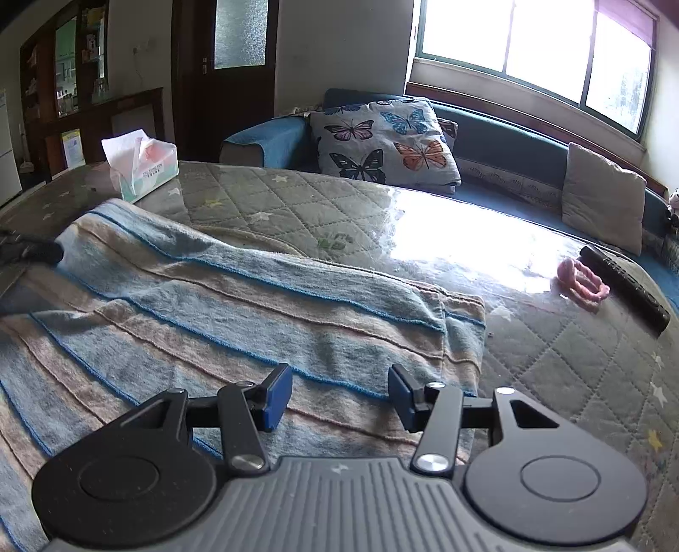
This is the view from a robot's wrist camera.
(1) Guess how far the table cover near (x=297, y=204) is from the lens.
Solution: About 35.5 cm
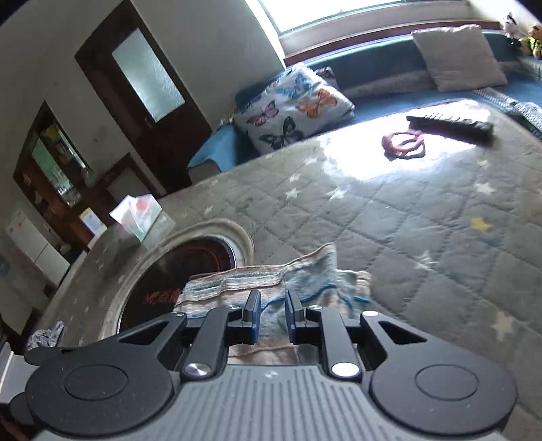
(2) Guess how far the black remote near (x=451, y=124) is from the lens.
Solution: About 29.7 cm
